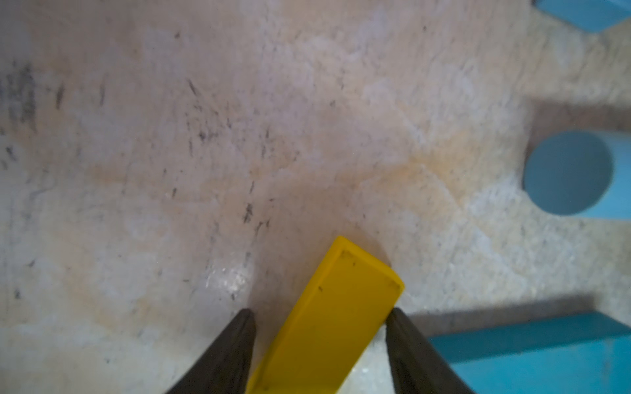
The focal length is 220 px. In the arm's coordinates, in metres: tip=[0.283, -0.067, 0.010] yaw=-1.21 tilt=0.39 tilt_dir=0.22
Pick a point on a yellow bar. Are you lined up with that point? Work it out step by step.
Yellow bar: at (344, 293)
Going straight down, the gripper lands at: (319, 320)
Offset right in the picture ≈ 0.009 m
Offset up in the picture ≈ 0.016 m
Picture right, in the arm's axes = (cos(yaw), sin(yaw)) = (cos(-1.21), sin(-1.21)) = (0.353, -0.936)
Picture up, in the arm's axes = (-sin(yaw), cos(yaw)) = (0.936, 0.353)
Move = offset right * picture right + offset up * picture up = 0.009 * (0.353, -0.936) + 0.016 * (0.936, 0.353) = (0.018, -0.003) m
Goal = tip + move = (0.283, -0.067) + (0.018, -0.003) = (0.301, -0.070) m
Distance to move = sqrt(0.018^2 + (-0.003)^2) = 0.018 m
Lined up (within 0.02 m)? 0.018 < 0.02, so yes
